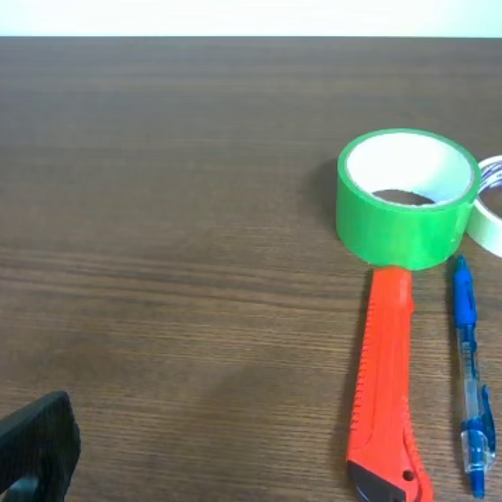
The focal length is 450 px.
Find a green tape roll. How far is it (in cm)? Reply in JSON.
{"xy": [403, 236], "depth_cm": 27.2}
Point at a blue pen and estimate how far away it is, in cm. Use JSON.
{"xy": [477, 426], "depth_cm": 21.6}
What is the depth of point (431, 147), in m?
0.312
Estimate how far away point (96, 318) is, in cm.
27.5
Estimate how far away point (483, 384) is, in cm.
23.8
